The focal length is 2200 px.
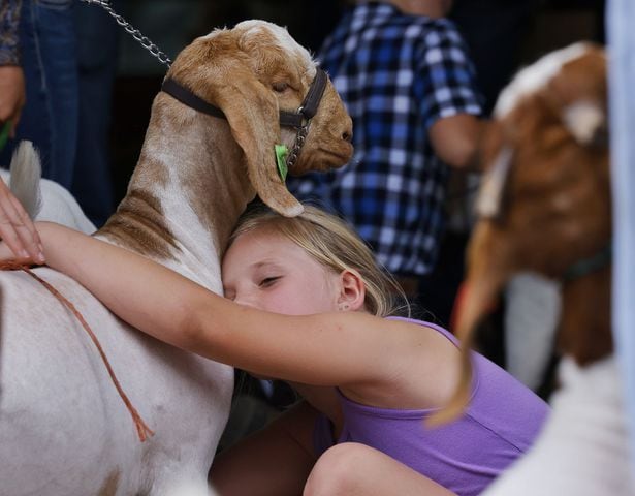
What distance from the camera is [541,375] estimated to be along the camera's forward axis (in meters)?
6.43

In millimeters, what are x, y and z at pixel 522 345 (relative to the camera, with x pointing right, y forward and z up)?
(633, 6789, -301)

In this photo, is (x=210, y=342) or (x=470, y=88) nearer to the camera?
(x=210, y=342)

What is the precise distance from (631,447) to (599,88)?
0.40 metres

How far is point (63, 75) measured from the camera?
6.52m

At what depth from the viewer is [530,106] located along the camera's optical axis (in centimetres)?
242

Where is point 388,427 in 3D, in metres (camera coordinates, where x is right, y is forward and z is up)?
(0.13, 4.14, -0.34)

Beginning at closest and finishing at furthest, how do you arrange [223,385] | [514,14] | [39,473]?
[39,473] < [223,385] < [514,14]

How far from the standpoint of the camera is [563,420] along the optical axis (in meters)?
2.46

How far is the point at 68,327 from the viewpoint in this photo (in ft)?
12.1

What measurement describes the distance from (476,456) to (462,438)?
1.9 inches

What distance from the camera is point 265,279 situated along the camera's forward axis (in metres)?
4.49

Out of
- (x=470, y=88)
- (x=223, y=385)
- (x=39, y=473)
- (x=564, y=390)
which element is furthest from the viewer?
(x=470, y=88)

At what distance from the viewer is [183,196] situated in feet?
14.5

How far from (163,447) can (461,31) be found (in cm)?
443

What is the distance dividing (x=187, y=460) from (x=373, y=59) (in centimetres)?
297

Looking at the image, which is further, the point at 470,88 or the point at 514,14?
the point at 514,14

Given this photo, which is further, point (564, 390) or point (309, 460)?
point (309, 460)

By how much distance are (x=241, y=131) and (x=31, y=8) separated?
7.12 feet

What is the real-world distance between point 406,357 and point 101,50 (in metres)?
4.01

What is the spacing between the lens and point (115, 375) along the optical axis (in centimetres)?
381

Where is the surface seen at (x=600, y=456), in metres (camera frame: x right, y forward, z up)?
(0.30, 2.37, -0.22)

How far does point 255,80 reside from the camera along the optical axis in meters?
4.26
